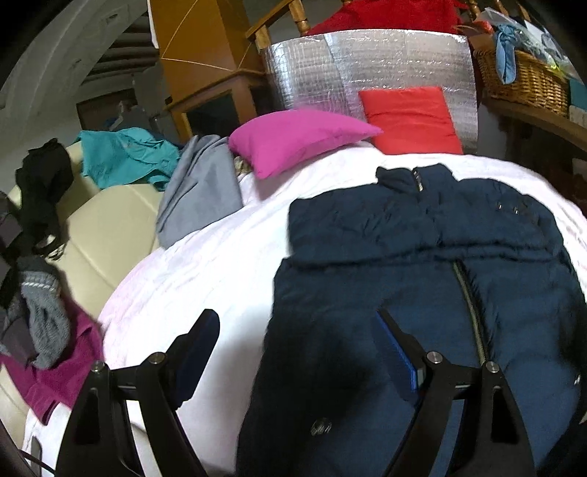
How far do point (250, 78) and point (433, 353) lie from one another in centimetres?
110.3

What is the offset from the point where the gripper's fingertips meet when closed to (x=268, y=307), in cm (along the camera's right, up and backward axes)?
(-3.1, -3.7, -15.5)

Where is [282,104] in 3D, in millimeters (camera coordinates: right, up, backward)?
(-54, 725, -941)

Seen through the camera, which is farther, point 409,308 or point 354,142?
point 354,142

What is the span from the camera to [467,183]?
1.135 ft

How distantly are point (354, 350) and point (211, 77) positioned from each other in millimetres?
1080

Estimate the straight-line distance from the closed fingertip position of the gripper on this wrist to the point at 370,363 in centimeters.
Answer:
10.7

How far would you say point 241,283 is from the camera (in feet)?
1.102

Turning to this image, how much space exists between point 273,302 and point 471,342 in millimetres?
232

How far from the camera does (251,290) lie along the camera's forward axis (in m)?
0.318

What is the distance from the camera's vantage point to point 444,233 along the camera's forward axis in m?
0.232

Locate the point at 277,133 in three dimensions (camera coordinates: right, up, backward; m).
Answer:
(-0.040, 0.311, -0.532)

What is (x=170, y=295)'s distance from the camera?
1.160 ft

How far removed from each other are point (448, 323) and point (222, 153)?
2.399 feet

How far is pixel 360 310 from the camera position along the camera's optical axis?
22.7cm

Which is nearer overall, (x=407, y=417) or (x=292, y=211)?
(x=407, y=417)

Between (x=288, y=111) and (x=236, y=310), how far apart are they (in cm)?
60.2

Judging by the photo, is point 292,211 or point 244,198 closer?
point 292,211

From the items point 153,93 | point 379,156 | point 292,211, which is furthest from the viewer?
point 153,93

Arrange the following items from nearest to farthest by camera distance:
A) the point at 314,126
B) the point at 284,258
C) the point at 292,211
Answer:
the point at 284,258
the point at 292,211
the point at 314,126

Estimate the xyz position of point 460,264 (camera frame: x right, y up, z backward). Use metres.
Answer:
(0.217, -0.017, -0.233)

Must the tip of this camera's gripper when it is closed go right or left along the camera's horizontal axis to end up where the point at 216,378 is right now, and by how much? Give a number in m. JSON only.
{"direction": "left", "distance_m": 0.088}

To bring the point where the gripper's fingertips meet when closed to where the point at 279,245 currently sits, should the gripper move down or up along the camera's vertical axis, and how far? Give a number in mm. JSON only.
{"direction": "up", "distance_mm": 46}

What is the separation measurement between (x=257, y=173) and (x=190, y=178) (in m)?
0.252

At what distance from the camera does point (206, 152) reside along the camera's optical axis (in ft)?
2.190

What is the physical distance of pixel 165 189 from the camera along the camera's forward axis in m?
0.576

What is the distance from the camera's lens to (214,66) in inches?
26.90
